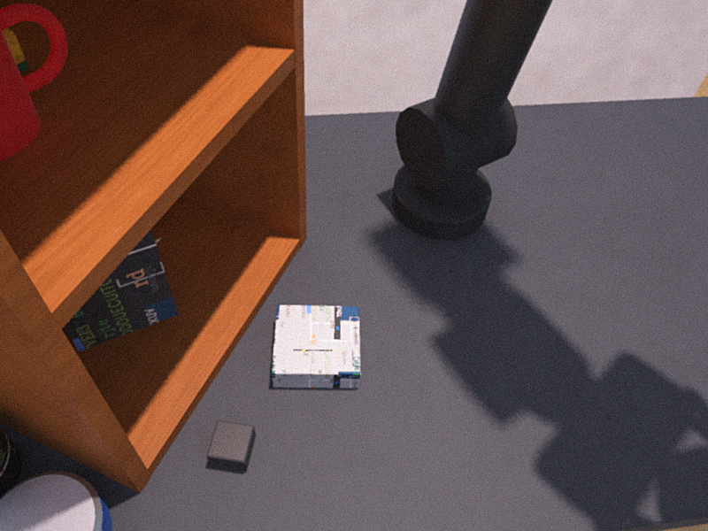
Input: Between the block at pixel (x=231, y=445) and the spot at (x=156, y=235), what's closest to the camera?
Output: The block at pixel (x=231, y=445), I think.
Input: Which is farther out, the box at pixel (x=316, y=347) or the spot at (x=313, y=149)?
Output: The spot at (x=313, y=149) lies farther out.
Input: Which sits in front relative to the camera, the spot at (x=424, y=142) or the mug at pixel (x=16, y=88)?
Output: The mug at pixel (x=16, y=88), by the look of it.
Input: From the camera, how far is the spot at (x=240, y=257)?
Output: 24.3 inches, roughly.
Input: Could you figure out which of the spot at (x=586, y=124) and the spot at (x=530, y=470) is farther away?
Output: I'd go with the spot at (x=586, y=124).
